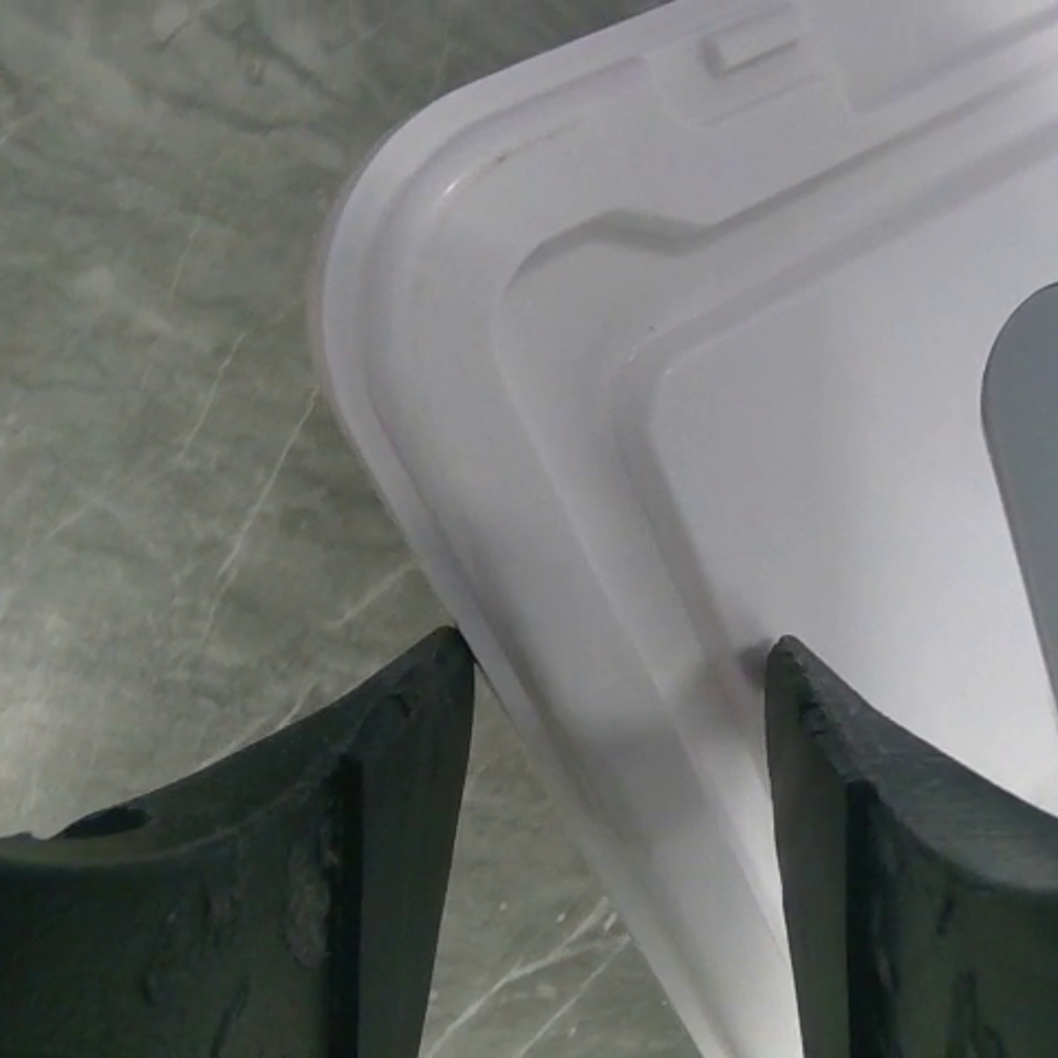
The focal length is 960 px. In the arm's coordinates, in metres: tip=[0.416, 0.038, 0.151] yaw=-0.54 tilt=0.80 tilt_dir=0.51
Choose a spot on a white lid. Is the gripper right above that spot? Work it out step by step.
White lid: pixel (697, 247)
Going straight down, the gripper lands at: (619, 646)
Gap right in the image ~ 0.005 m
Gap up in the image ~ 0.059 m
Image right, in the arm's axes = (cos(yaw), sin(yaw)) = (cos(-0.54), sin(-0.54)) = (0.858, -0.514)
Image up, in the arm's axes = (-sin(yaw), cos(yaw)) = (0.514, 0.858)
Move = gap right * image right + gap up * image up = 0.005 * (0.858, -0.514) + 0.059 * (0.514, 0.858) = (0.035, 0.048) m
Target = tip + move = (0.416, 0.038) + (0.035, 0.048) = (0.451, 0.086) m
Length of the move = sqrt(0.035**2 + 0.048**2) = 0.059 m
Lined up (within 0.02 m)? 0.059 >= 0.02, so no
